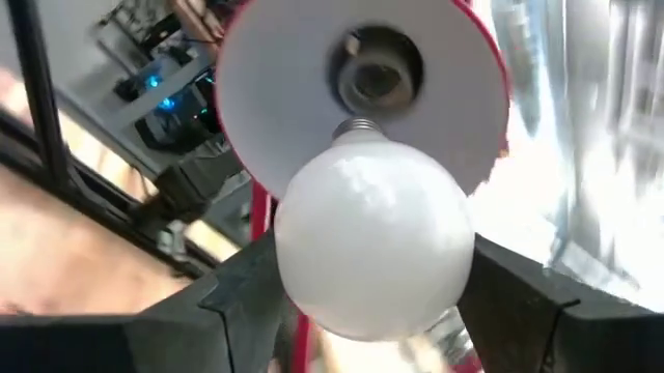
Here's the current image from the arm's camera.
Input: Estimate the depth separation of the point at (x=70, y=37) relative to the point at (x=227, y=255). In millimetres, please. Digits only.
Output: 1211
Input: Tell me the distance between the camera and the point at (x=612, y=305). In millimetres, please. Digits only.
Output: 62
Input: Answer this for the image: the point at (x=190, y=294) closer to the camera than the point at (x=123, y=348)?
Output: No
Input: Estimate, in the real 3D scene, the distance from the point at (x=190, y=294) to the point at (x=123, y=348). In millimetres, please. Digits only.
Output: 29
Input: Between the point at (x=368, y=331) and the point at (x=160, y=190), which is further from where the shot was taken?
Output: point at (x=160, y=190)
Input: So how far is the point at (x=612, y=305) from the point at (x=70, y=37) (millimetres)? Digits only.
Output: 2634
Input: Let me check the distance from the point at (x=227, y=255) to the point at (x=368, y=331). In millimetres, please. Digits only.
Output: 721
